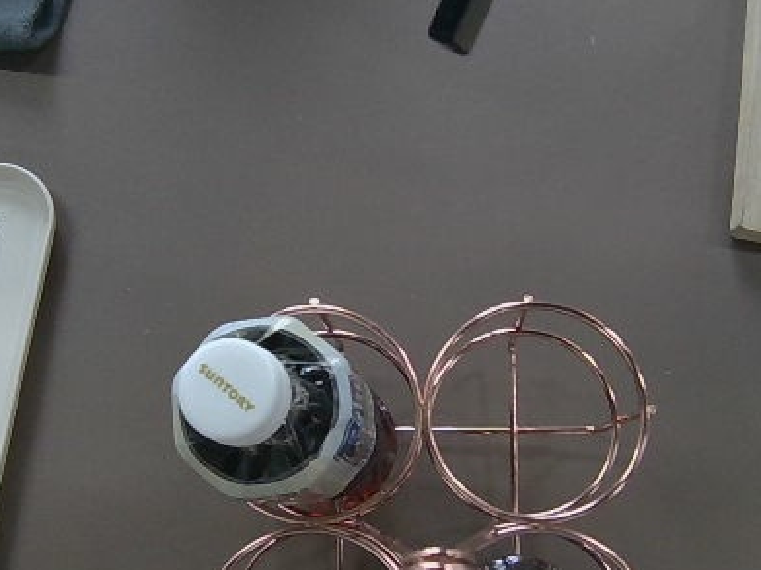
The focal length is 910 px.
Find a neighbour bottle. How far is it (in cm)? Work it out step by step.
Position in the image: (275, 413)
Opposite edges: (218, 487), (345, 360)
Apparent size = sqrt((345 - 218)**2 + (487 - 360)**2) = 180 px
Physical size ~ 5.8 cm
Distance = focal length * physical size / apparent size = 910 * 5.8 / 180 = 29.3 cm
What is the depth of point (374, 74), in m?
0.532
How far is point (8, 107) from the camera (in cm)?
53.1
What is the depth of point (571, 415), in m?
0.479
